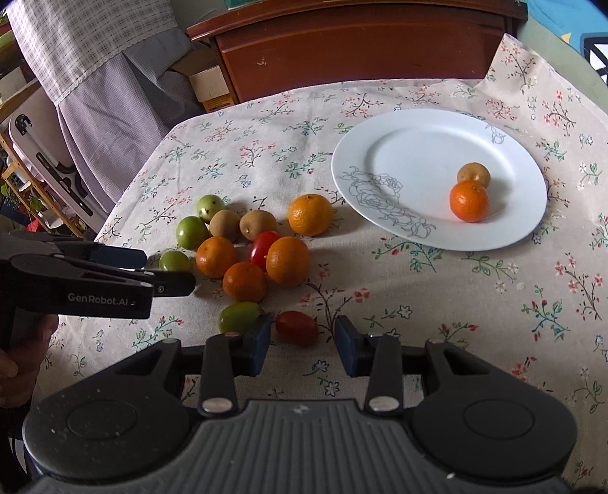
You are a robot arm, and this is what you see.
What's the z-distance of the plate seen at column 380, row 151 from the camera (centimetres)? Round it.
About 26 cm from the camera.

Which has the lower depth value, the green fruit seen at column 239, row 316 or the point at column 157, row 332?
The closer one is the green fruit seen at column 239, row 316.

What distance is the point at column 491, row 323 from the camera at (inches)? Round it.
Roughly 6 in.

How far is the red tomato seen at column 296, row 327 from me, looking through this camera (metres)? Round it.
Roughly 0.16 m.

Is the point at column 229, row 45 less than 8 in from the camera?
No

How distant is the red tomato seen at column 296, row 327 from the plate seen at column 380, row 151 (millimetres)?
The distance is about 191 mm.

